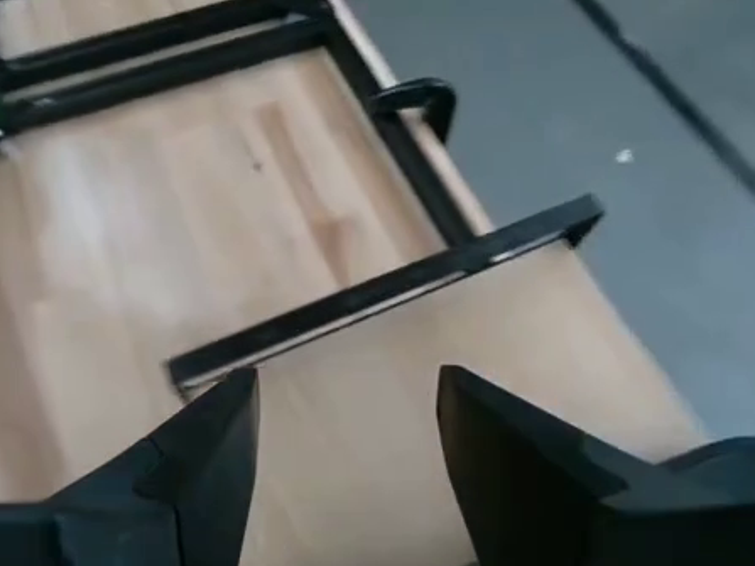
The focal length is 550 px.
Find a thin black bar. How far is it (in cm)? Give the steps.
Pixel: (262, 342)
Endpoints: (169, 374), (602, 211)
Size in the image = √((602 - 169)² + (374 - 211)²) = 463 px
Actual size ≈ 21.2 cm
Depth = focal length × actual size / size in the image = 550 × 21.2 / 463 = 25.2 cm
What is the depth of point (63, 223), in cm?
45.2
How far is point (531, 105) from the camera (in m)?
1.632
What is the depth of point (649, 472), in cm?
6.5
